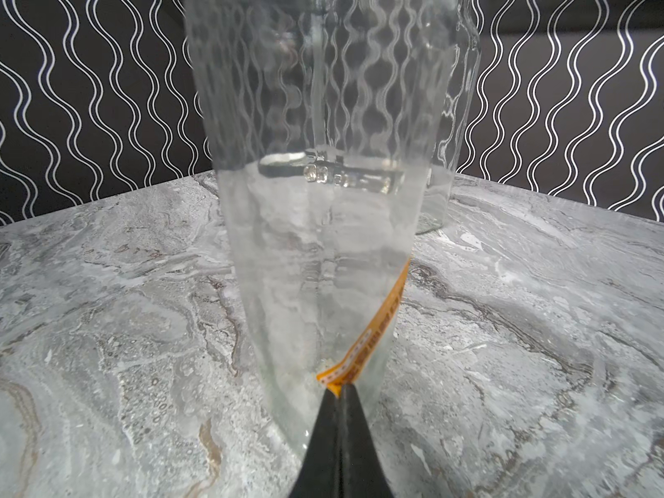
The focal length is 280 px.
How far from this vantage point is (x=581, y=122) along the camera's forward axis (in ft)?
1.382

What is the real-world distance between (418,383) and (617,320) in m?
0.194

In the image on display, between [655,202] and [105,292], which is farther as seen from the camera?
[655,202]

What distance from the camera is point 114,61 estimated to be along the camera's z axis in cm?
44.3

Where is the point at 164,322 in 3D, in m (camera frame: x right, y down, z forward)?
(-0.137, 0.056, 0.235)

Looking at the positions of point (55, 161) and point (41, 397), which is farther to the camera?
point (55, 161)

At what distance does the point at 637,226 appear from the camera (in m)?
0.362

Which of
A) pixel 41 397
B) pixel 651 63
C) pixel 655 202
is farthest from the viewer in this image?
pixel 655 202

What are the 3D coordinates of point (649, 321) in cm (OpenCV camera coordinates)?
(27.3, 5.8, 23.1)

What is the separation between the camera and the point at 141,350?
0.701ft

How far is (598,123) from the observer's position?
0.409 meters

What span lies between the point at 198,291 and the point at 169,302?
0.025m

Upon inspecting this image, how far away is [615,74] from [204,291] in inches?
23.70

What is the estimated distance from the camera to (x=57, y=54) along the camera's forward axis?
0.398m

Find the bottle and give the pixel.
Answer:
(322, 216)

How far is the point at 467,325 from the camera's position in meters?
0.231

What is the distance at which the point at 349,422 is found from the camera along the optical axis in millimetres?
76

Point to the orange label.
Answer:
(380,321)

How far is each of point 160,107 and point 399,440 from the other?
597 millimetres
